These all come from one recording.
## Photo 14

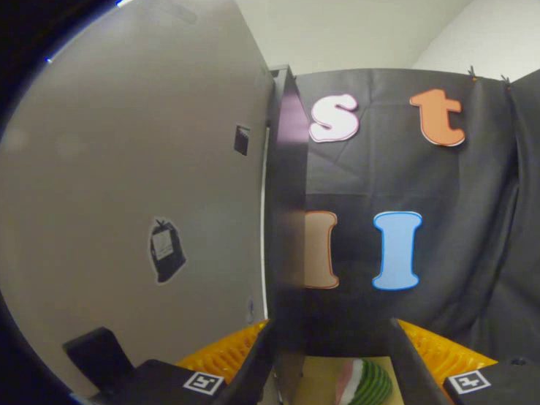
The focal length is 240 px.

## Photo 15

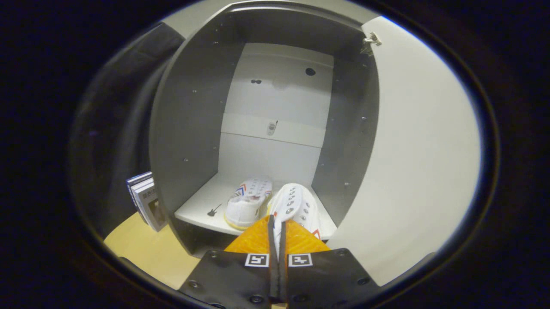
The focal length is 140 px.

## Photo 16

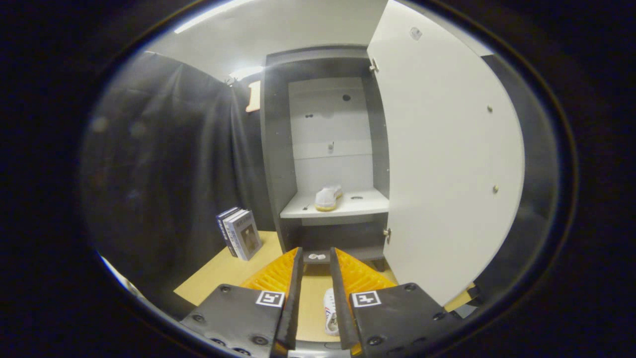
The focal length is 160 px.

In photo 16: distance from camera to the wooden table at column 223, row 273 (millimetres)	522
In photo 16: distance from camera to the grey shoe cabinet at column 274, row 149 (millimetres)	465
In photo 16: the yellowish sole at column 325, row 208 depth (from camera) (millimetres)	446
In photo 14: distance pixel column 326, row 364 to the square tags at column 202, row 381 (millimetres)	866
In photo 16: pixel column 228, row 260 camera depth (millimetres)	629
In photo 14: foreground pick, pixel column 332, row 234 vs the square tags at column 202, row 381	square tags at column 202, row 381
